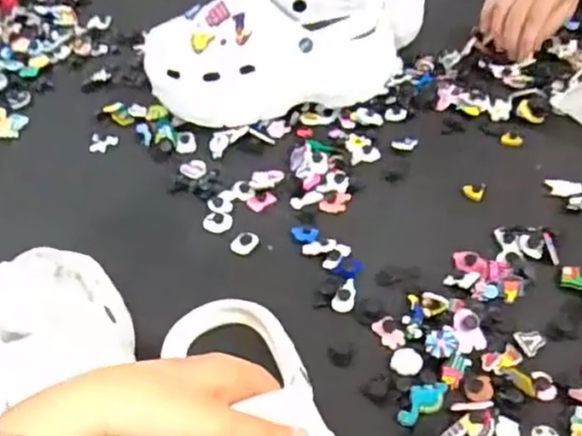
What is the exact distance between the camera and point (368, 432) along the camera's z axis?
17.88 inches

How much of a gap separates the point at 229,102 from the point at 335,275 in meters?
0.239

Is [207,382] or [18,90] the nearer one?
[207,382]

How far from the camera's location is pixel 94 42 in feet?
2.919

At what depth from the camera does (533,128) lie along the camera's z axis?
696 mm

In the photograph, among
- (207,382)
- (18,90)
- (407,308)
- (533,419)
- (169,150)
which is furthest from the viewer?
(18,90)

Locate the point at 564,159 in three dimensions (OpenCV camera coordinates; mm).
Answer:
(276, -55, 656)

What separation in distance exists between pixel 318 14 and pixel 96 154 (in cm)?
28.4

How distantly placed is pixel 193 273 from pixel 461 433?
278 mm

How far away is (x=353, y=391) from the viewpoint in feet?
1.570

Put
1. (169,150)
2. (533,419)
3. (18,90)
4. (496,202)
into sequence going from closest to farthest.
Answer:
(533,419)
(496,202)
(169,150)
(18,90)

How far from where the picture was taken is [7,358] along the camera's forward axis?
415 mm

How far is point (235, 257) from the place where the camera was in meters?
0.599

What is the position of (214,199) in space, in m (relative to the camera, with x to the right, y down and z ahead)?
(-0.076, -0.015, 0.651)

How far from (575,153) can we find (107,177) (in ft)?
1.578

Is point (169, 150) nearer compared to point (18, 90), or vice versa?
point (169, 150)

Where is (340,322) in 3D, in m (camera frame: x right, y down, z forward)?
(0.042, 0.090, 0.531)

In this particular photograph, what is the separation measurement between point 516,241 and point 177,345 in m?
0.318

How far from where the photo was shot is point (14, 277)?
1.339ft

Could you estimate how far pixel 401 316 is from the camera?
0.526 m

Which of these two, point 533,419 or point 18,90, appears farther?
point 18,90

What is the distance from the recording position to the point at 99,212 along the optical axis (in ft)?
2.096

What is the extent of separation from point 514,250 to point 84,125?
1.619 feet
